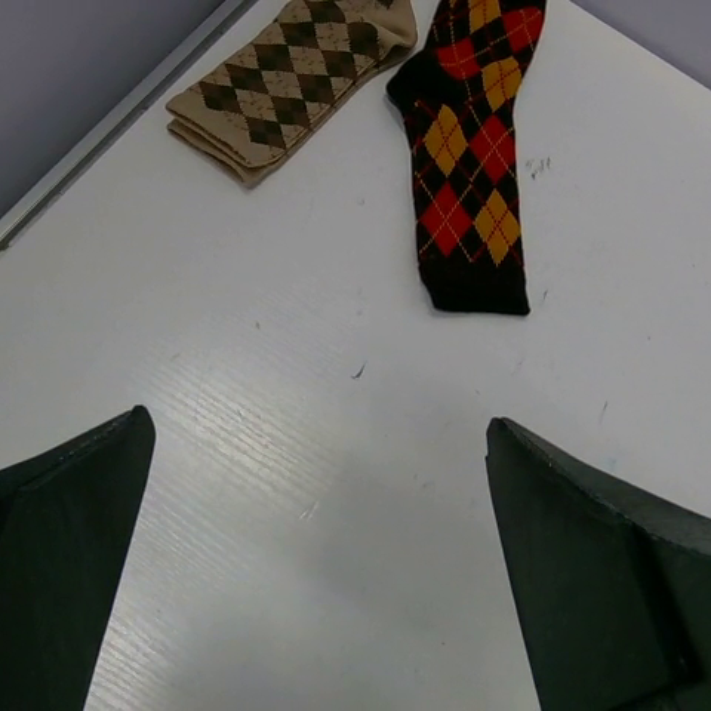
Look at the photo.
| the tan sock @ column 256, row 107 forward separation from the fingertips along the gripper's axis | 0.304 m |
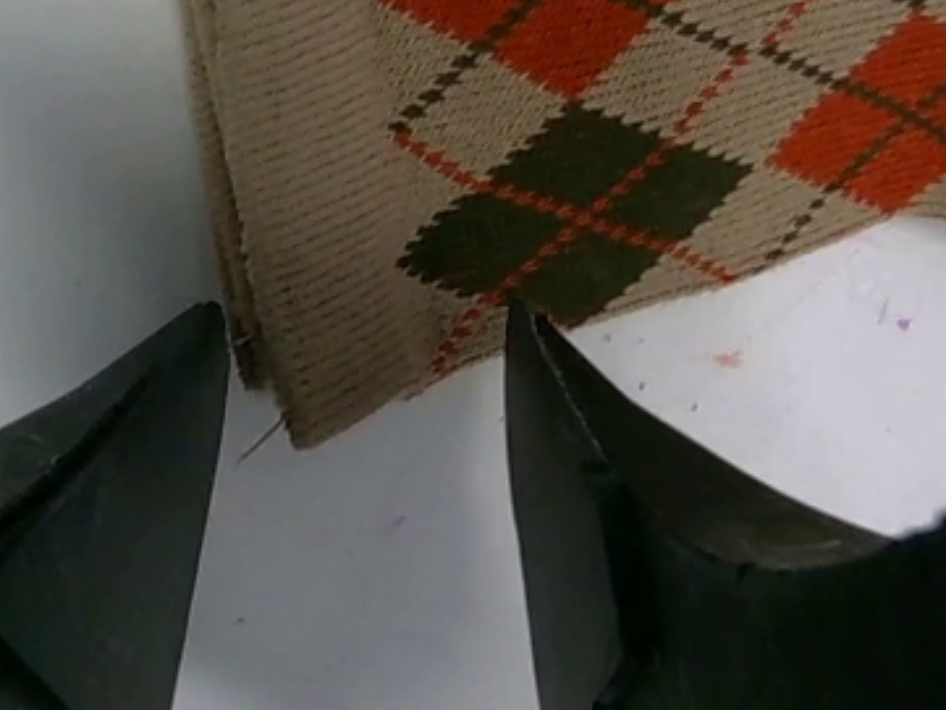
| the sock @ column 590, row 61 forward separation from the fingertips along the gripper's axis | 0.033 m |
